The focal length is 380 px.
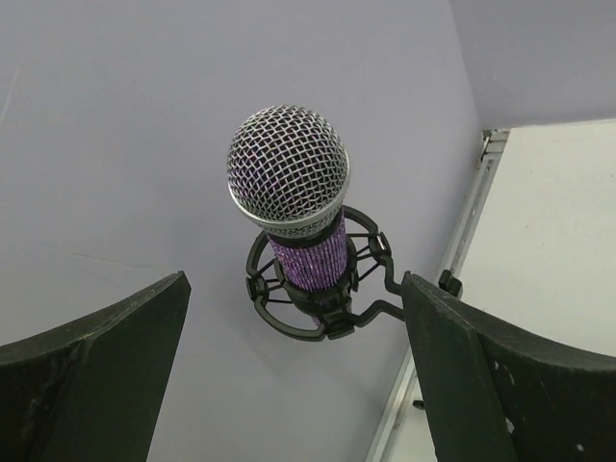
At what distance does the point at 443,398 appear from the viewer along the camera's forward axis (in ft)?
0.34

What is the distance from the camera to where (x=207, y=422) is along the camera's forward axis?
0.30 m

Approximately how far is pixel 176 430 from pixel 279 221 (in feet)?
0.71

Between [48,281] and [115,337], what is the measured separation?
144 millimetres

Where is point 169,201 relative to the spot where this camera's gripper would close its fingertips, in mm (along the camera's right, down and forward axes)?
(-89, -42, 105)

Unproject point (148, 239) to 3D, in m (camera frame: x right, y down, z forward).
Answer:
(-0.106, 0.002, 0.246)

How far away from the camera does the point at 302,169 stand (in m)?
0.14

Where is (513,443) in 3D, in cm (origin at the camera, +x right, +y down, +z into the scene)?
(3.9, 4.0, 7.1)

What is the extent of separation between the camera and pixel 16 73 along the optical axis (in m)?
0.18

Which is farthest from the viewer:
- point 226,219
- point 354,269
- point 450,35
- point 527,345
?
point 450,35

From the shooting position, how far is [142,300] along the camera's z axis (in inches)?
4.38

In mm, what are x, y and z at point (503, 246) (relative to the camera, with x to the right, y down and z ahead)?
(284, 17, 550)

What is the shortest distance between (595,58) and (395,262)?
41.6 cm

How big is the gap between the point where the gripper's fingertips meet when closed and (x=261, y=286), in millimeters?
105

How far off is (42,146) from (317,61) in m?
0.24

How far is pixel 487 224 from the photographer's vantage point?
58.6 centimetres

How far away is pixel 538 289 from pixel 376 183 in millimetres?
262

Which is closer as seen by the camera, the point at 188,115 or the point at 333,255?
the point at 333,255

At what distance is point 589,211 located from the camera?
51.9 cm

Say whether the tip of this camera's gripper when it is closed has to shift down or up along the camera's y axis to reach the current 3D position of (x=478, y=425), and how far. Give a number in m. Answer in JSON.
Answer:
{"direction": "down", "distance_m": 0.023}

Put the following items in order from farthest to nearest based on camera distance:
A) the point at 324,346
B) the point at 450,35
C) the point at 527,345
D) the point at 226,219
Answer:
the point at 450,35
the point at 324,346
the point at 226,219
the point at 527,345

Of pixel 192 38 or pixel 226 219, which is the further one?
pixel 226 219

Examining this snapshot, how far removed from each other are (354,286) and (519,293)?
0.35m

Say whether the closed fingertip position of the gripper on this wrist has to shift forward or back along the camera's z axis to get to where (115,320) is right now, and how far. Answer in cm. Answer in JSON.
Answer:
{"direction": "back", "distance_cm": 5.4}

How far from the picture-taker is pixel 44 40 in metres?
0.19

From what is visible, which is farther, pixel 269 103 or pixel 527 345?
pixel 269 103

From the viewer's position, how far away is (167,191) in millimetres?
252
